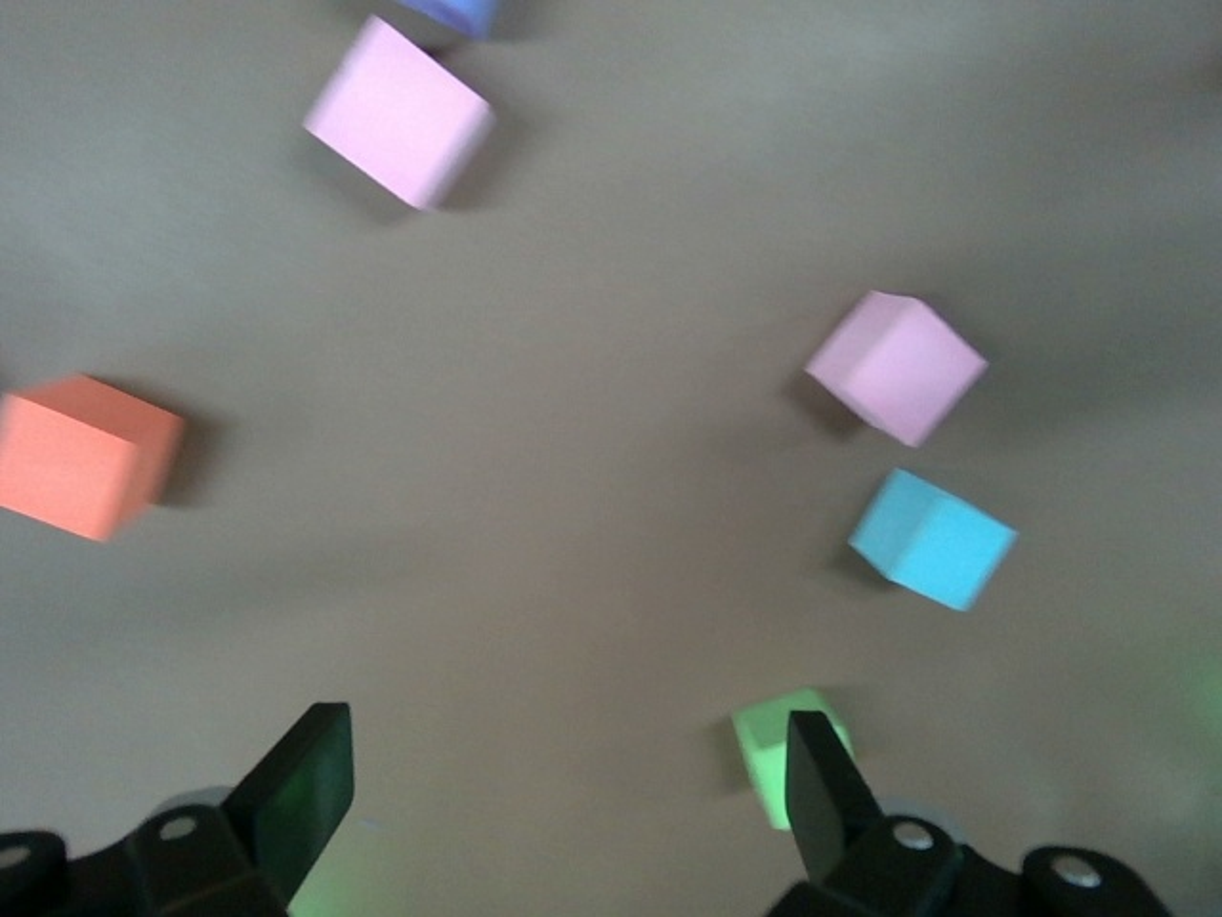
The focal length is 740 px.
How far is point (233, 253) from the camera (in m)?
0.417
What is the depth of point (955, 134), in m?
0.440
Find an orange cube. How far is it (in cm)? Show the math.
Position in the image: (86, 449)
Edge pixels: (52, 525), (104, 385)
Size in the image = √((104 − 52)² + (525 − 385)²) = 149 px
Real size ≈ 8.2 cm
Depth = focal length × real size / size in the image = 740 × 8.2 / 149 = 40.7 cm
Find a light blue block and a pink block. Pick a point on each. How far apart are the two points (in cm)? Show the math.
Light blue block: pixel (923, 535), depth ≈ 45.0 cm
Pink block: pixel (392, 113), depth ≈ 34.9 cm
Gap across the image ≈ 36.1 cm
Depth gap = 45.0 − 34.9 = 10.1 cm
Straight-line distance = √(gap across the image² + depth gap²) = √(36.1² + 10.1²) = 37.5 cm
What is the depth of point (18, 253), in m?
0.406
